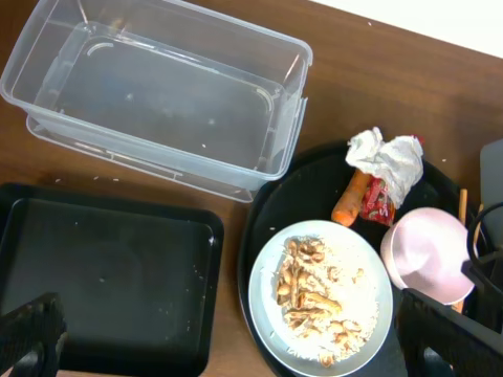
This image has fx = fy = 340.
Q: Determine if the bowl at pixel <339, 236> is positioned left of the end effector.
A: No
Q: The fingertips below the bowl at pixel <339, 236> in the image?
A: Yes.
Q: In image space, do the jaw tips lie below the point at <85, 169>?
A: Yes.
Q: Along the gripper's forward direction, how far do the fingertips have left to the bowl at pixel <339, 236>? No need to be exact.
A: 31cm ahead.
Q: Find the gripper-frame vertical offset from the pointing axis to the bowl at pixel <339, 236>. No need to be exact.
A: It's 18cm down in the gripper's frame.
